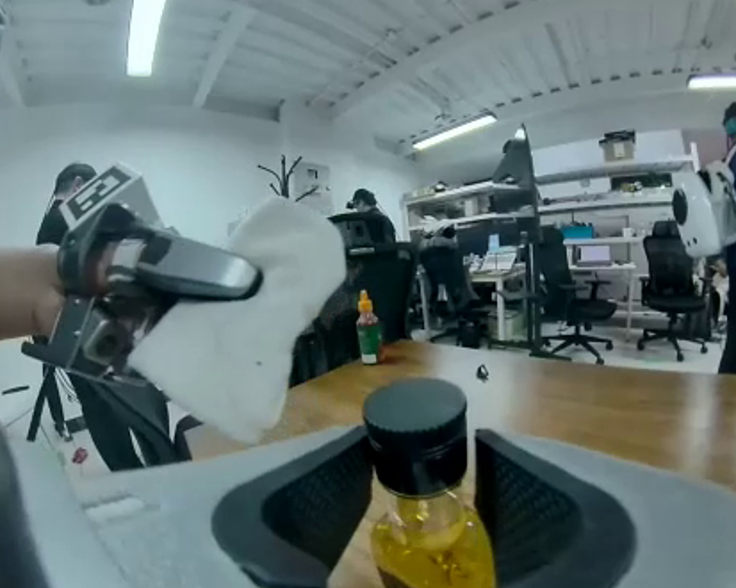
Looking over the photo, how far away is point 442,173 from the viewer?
437.5 cm

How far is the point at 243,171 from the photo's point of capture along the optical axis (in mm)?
2663

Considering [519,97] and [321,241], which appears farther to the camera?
[519,97]

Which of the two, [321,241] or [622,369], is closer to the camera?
[321,241]

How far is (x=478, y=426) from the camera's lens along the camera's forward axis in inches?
13.47

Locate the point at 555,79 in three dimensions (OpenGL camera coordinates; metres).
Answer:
(2.012, 2.521, -2.115)

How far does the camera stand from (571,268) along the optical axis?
89.22 inches

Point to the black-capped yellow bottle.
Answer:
[433,551]

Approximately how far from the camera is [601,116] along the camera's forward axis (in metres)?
2.29

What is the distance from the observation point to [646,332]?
1.75m

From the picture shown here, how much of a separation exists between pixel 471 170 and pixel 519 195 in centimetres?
290.2

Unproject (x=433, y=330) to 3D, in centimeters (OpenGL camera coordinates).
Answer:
(80.4, -45.5, -322.5)

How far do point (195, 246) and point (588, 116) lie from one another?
435.8 cm

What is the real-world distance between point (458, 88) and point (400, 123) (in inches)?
43.00

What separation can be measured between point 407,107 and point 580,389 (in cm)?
380.8

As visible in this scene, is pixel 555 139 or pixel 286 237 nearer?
pixel 286 237

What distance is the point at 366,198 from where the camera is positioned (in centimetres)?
227.7

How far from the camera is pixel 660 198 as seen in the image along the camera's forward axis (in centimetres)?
173.6
